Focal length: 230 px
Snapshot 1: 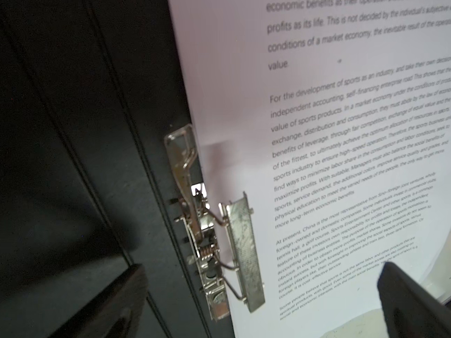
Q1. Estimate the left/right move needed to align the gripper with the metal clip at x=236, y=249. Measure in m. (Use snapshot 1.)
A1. left: 0.008

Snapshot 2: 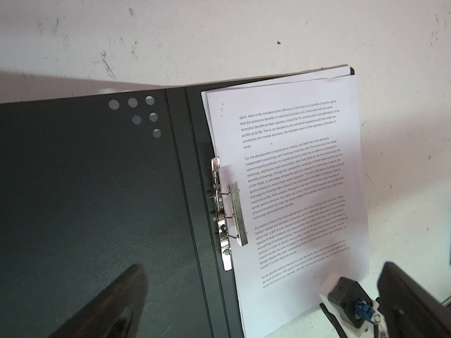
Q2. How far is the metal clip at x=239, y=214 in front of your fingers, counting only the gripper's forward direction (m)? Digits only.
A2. 0.136

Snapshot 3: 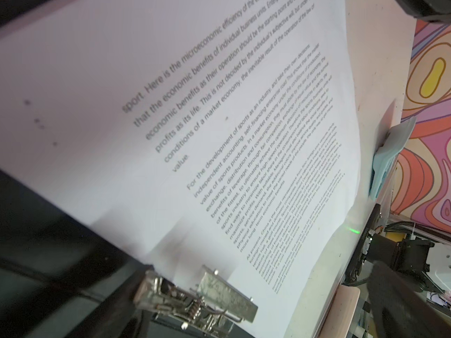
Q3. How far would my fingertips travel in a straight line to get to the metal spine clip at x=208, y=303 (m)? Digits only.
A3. 0.062

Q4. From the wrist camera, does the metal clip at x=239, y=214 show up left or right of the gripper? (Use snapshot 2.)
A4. left

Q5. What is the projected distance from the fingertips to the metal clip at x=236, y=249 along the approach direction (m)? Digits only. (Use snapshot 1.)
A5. 0.011

